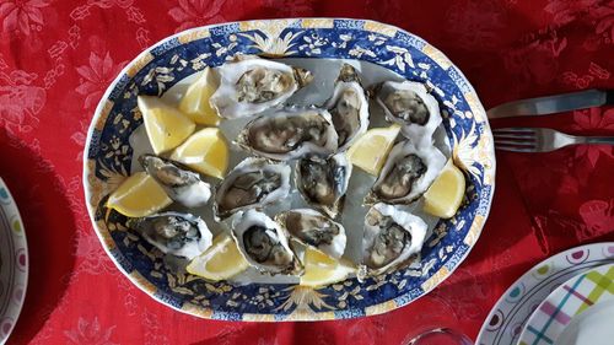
**What's the camera's distance to the clear glass?**
The camera is 1.22 metres from the clear glass.

**Now find how far the patterned bowl located at (x=286, y=44) is from the clear glass located at (x=440, y=338).**
Roughly 0.32 metres.

**From the camera, how far is the patterned bowl?**
Depth: 1.19 metres.

**What's the distance from my viewpoint to the lemon wedge located at (x=138, y=197)?**
Close to 1.20 metres.

**Find the depth of the oyster located at (x=290, y=134).**
Around 1.23 metres.

**How far is the oyster located at (x=290, y=134) from the lemon wedge located at (x=138, y=197)?**
I get 0.16 metres.

